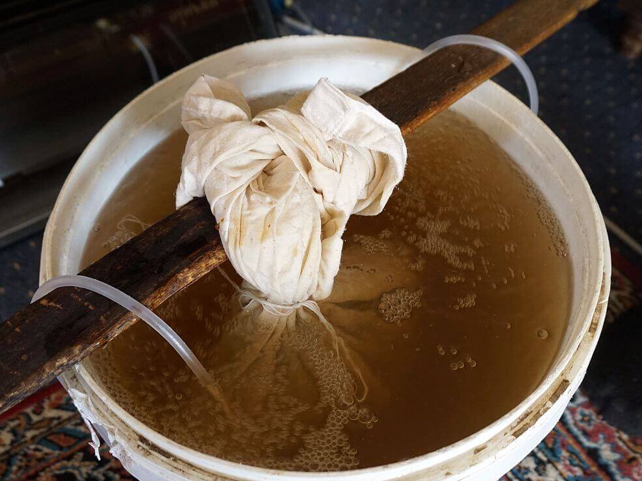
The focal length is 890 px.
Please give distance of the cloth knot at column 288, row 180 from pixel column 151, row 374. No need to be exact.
~16 centimetres

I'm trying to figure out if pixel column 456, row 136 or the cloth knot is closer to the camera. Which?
the cloth knot

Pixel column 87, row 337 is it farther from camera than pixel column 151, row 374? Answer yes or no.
no

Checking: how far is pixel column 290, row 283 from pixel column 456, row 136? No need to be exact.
~24 centimetres

